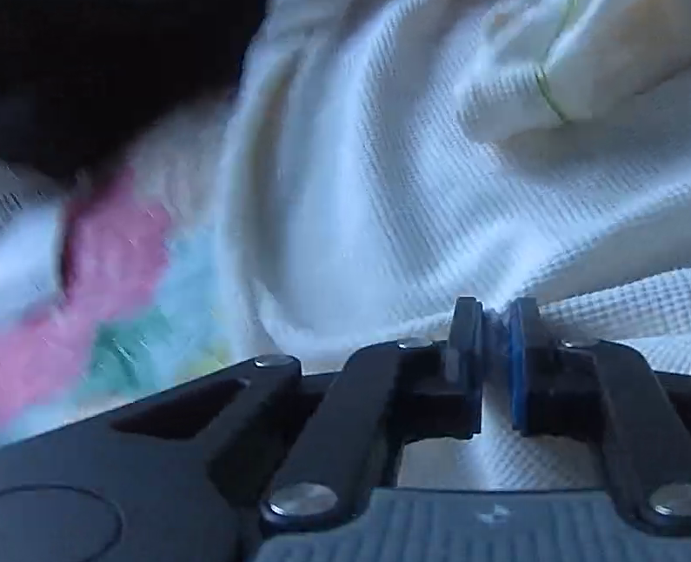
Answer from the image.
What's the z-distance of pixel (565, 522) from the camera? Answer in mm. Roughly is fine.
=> Pixel (565, 522) sits about 62 mm away.
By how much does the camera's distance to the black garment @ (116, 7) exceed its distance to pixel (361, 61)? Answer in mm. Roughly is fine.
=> Depth difference is 44 mm.
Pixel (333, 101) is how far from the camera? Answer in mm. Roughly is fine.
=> The depth is 284 mm.
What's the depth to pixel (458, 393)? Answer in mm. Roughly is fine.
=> I'd estimate 100 mm.
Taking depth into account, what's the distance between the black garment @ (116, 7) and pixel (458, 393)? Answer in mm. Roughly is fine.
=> 315 mm
